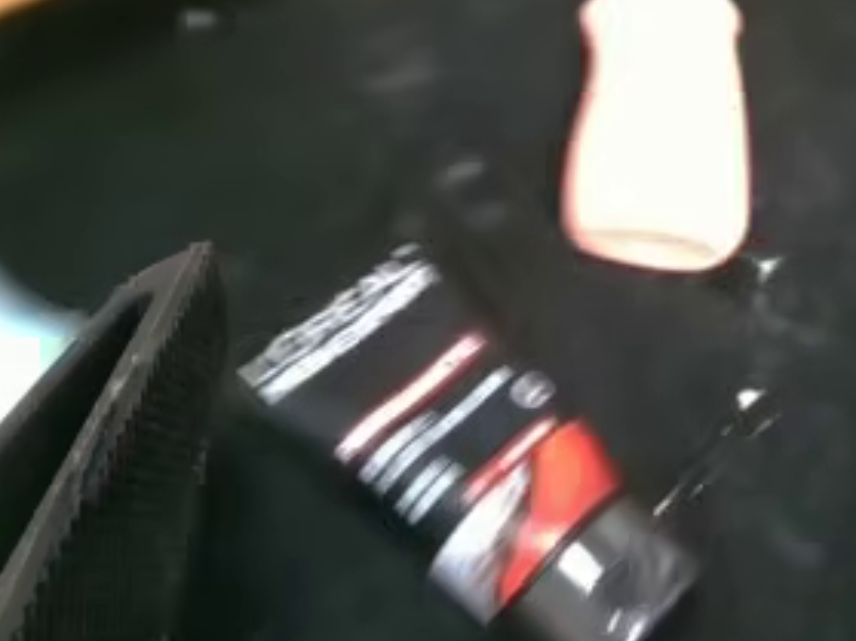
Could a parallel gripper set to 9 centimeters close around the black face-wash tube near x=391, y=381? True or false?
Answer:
true
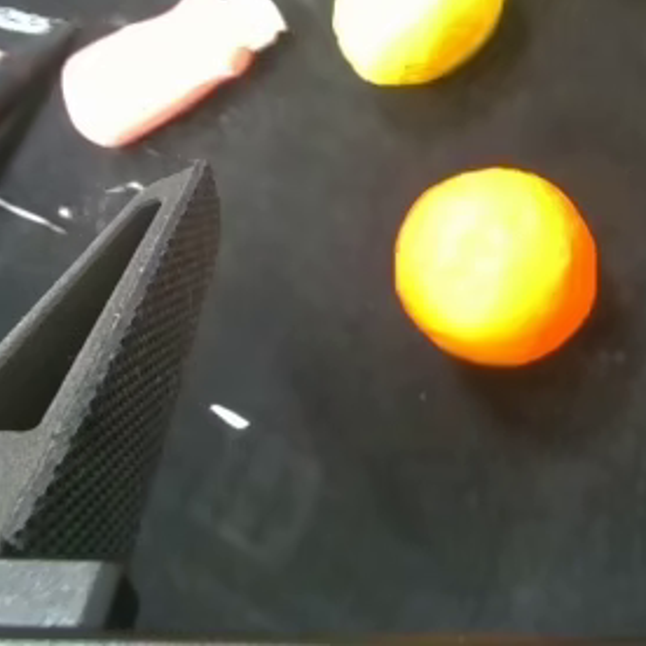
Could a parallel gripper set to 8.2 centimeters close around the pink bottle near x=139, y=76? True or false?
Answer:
true
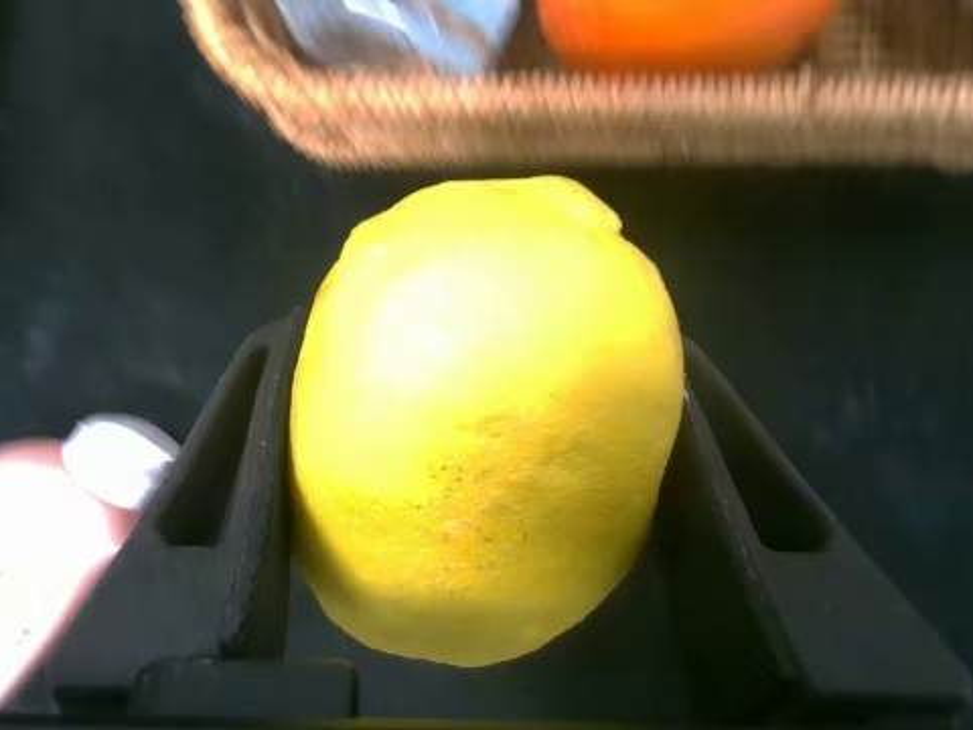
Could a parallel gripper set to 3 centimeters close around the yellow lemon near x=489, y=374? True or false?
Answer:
false
